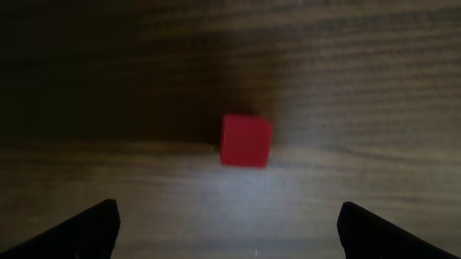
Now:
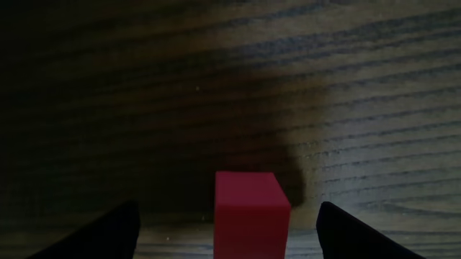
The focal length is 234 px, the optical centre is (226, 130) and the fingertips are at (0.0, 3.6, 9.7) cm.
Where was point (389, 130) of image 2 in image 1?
[340, 93]
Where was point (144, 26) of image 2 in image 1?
[183, 12]
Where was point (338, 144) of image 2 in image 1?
[307, 101]
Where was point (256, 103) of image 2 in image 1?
[253, 69]
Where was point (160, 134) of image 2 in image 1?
[188, 85]
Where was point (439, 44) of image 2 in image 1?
[370, 36]
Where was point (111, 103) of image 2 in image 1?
[158, 62]
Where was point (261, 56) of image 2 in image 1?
[256, 36]
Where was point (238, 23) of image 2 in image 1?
[243, 14]
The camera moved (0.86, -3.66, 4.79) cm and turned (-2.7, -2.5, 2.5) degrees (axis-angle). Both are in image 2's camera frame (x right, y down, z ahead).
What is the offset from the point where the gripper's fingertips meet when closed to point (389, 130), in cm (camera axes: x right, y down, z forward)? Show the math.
In image 1: (340, 93)
Lens distortion: small
Without the rotation = (340, 93) rotated by (2.7, 2.5, -2.5) degrees = (352, 75)
Parallax in y = 75 − 130 = -55 px
Pixels from centre = 75 − 130 = -55 px
Depth = (focal length × move down − pixels from centre × move ahead) / parallax = (234 × (-3.66) − (-55) × 4.79) / (-55) = (-856.44 − (-263.45)) / (-55) = -592.99 / (-55) = 10.8 cm
Right of the camera = (x − centre x) × depth / focal length = (389 − 226) × 10.8 / 234 = 7.5 cm
Down from the camera = (y − centre y) × depth / focal length = (130 − 130) × 10.8 / 234 = 0.0 cm
Offset = (right, down, depth) − fingertips = (7.5, 0.0, 10.8) − (0.0, 3.6, 9.7) = (7.5, -3.6, 1.1) cm
If I closed now, would that point be between the fingertips? no
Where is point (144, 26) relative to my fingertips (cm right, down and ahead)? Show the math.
In image 1: (183, 12)
Lens distortion: small
Without the rotation = (183, 12) rotated by (2.7, 2.5, -2.5) degrees = (187, 1)
Parallax in x = 187 − 144 = 43 px
Pixels from centre = 187 − 226 = -39 px
Depth = (focal length × move right − pixels from centre × move ahead) / parallax = (234 × 0.86 − (-39) × 4.79) / 43 = (201.24 − (-186.81)) / 43 = 388.05 / 43 = 9.0 cm
Right of the camera = (x − centre x) × depth / focal length = (144 − 226) × 9.0 / 234 = -3.2 cm
Down from the camera = (y − centre y) × depth / focal length = (26 − 130) × 9.0 / 234 = -4.0 cm
Offset = (right, down, depth) − fingertips = (-3.2, -4.0, 9.0) − (0.0, 3.6, 9.7) = (-3.2, -7.6, -0.7) cm
If I closed now, would that point be between the fingertips? no
